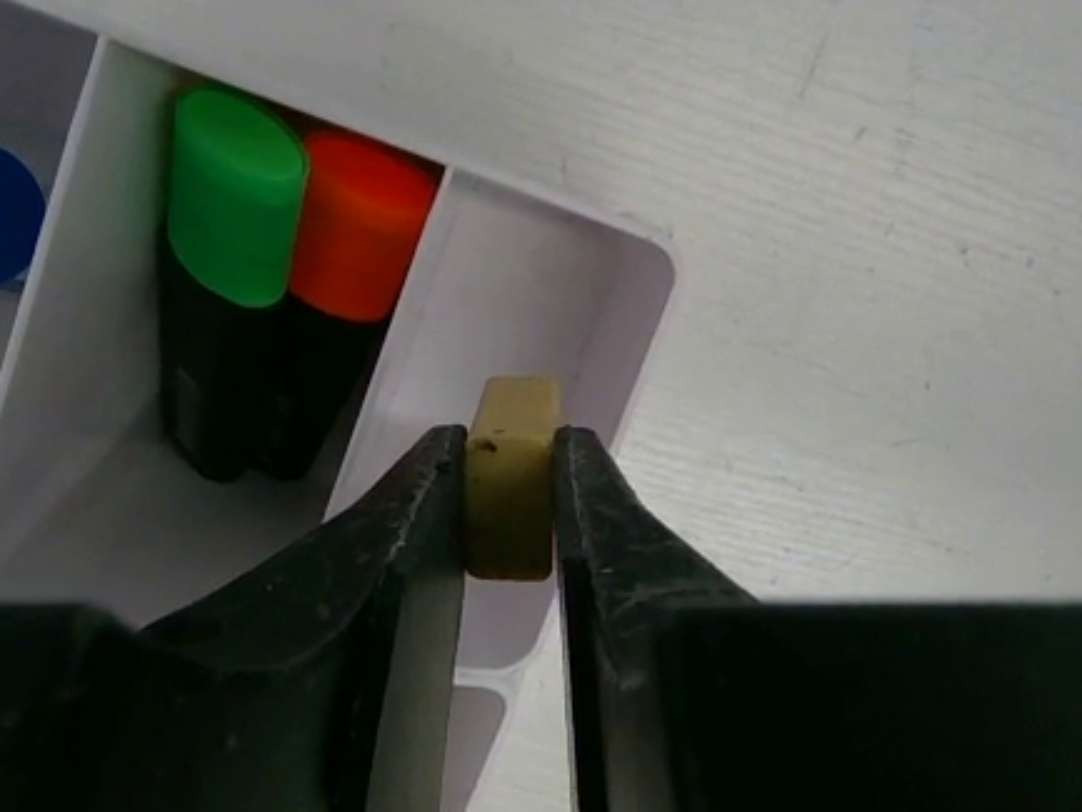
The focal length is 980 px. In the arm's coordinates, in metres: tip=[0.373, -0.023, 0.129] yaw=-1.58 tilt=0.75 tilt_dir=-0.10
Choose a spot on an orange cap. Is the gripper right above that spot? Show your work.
Orange cap: at (368, 198)
Going straight down, the gripper lands at: (510, 449)
Gap right in the picture ≈ -0.023 m
Gap up in the picture ≈ 0.038 m
Picture right, in the arm's axes = (cos(yaw), sin(yaw)) = (cos(-1.58), sin(-1.58)) = (-0.009, -1.000)
Picture up, in the arm's axes = (-sin(yaw), cos(yaw)) = (1.000, -0.009)
Move = gap right × picture right + gap up × picture up = -0.023 × (-0.009, -1.000) + 0.038 × (1.000, -0.009) = (0.038, 0.023) m
Goal = tip + move = (0.373, -0.023) + (0.038, 0.023) = (0.411, 0.000) m
Length of the move = √(0.038² + 0.023²) = 0.044 m
Lined up (within 0.02 m)? 0.044 ≥ 0.02, so no
